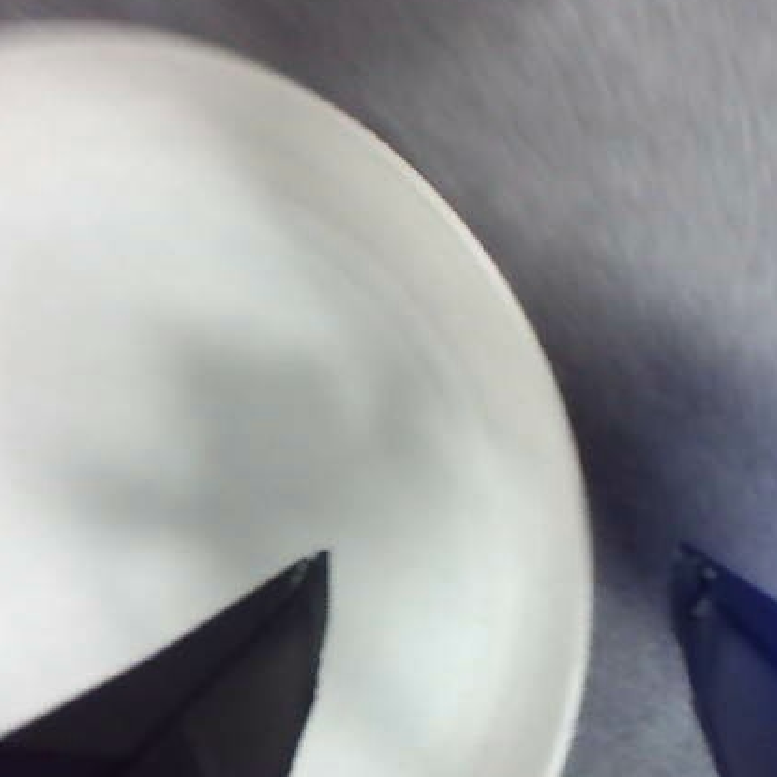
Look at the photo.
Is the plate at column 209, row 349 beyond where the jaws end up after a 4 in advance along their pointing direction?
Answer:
No.
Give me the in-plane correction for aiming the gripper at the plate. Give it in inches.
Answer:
left 2.3, up 0.9
